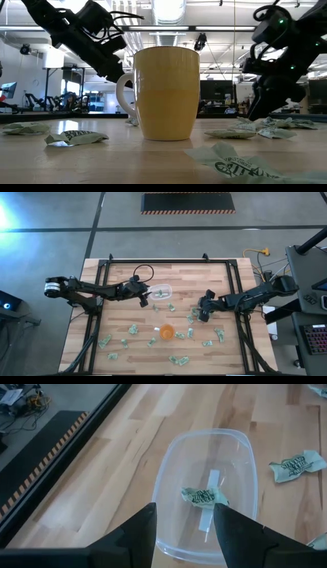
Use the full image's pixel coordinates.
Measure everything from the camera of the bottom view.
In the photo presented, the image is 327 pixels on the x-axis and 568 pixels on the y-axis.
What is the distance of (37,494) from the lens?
0.28 m

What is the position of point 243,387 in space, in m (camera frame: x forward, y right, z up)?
(0.321, 0.143, 0.158)

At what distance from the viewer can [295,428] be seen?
24.3 cm

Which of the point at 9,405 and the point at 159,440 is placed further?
the point at 9,405

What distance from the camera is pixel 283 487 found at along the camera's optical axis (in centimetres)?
20.2

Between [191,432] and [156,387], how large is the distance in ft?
0.56

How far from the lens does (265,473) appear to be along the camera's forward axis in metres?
0.22

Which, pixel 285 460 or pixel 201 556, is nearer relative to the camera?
pixel 201 556

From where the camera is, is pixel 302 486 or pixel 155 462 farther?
pixel 155 462

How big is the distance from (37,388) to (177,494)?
3182 millimetres

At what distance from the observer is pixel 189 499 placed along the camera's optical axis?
0.699 ft

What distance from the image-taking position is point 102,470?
29.1 cm

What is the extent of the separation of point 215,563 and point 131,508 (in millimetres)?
120

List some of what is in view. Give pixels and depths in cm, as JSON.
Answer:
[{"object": "bin", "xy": [198, 457], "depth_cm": 25.6}]

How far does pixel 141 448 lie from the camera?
11.69 inches

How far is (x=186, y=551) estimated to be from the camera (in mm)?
182

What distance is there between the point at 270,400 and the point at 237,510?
0.20m

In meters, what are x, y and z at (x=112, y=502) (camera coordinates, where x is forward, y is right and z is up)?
(0.251, -0.069, -0.036)
